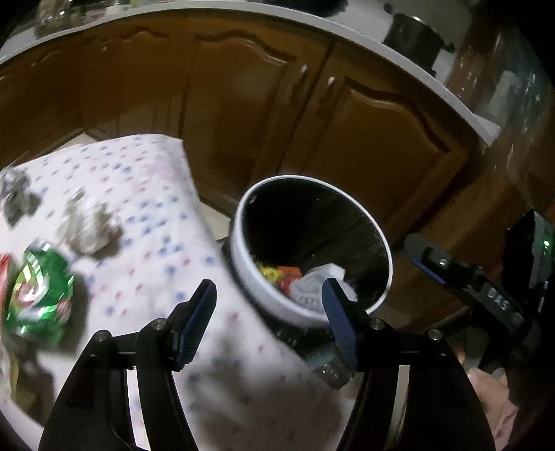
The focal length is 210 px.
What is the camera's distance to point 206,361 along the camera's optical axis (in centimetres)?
13.9

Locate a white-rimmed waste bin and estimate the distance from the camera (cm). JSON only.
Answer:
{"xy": [263, 291], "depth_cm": 18.0}

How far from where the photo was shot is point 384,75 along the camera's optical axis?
0.348 metres

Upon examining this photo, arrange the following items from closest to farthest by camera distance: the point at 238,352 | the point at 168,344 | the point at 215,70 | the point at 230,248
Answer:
the point at 168,344 → the point at 238,352 → the point at 230,248 → the point at 215,70

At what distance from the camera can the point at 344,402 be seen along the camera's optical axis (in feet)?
0.509

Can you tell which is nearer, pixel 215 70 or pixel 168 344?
pixel 168 344

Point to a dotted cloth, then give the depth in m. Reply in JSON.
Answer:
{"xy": [152, 194], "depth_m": 0.227}

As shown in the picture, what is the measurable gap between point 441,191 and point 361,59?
0.412 metres

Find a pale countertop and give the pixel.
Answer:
(461,103)

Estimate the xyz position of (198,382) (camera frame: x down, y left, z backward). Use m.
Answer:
(0.117, 0.052, -0.126)

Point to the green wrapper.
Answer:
(40, 295)

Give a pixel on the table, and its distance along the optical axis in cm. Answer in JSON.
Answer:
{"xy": [145, 173], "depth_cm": 24.3}

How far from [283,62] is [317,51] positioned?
0.095 metres

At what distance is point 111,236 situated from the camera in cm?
17.2

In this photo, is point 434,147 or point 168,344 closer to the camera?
point 168,344

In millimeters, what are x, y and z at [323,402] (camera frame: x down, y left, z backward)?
(161, -52, -144)

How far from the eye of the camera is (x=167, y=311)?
0.155m

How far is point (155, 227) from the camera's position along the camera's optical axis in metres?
0.200

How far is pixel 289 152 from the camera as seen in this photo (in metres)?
0.590

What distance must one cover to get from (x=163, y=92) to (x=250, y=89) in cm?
35.6

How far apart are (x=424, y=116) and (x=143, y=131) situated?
100.9 cm

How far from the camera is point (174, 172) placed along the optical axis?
0.903 feet
